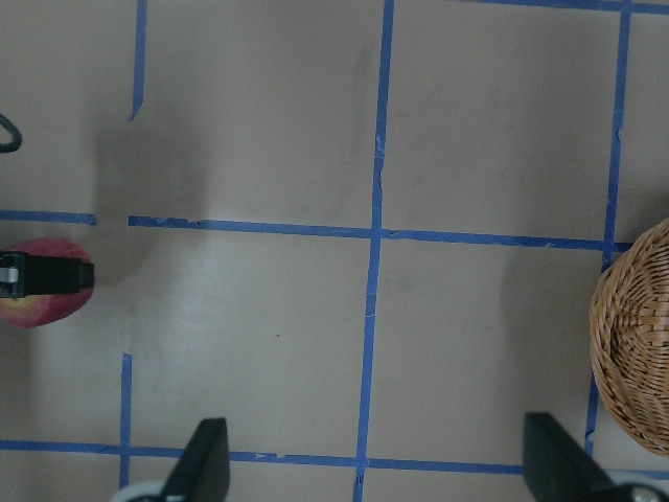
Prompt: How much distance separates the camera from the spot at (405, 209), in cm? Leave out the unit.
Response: 49

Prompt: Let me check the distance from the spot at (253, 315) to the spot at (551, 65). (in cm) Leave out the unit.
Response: 39

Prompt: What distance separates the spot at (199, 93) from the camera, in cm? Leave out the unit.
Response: 48

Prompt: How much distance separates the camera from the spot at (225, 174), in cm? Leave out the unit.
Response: 49

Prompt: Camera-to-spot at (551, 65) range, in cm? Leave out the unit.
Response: 48

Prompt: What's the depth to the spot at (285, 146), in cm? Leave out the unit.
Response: 49

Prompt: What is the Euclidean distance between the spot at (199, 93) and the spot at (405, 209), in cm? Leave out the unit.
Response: 24

